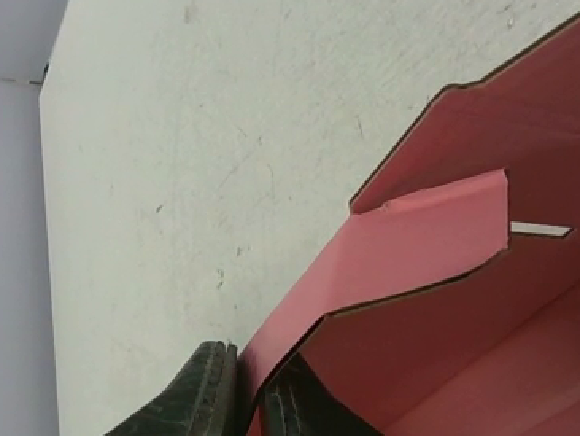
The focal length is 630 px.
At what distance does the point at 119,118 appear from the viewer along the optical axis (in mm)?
522

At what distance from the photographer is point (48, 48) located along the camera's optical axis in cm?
84.0

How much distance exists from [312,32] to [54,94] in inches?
23.67

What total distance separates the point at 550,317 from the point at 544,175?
0.060 metres

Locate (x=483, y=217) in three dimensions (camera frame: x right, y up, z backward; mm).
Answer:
(28, 0, -91)

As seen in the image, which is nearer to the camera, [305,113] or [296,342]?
[296,342]

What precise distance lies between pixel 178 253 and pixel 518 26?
0.864 ft

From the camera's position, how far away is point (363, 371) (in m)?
0.164

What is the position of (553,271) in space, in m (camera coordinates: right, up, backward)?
(0.060, -0.012, -0.145)

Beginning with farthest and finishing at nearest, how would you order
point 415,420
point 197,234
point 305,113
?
point 197,234, point 305,113, point 415,420

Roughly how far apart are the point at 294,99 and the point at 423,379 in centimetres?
15.0

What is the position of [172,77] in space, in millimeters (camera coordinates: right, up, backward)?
(-79, 94, -420)

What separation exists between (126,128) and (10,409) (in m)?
0.422

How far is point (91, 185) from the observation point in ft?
1.974

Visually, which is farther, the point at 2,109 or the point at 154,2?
the point at 2,109

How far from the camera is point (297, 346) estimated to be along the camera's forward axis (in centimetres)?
10.5

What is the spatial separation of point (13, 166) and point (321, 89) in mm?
691

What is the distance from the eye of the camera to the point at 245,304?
0.313 m

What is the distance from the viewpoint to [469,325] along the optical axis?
15.8 cm

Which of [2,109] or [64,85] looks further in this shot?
[2,109]

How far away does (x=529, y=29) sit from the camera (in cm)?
17.8

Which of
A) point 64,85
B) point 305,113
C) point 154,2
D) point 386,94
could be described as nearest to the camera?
point 386,94

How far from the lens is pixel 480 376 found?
171 mm
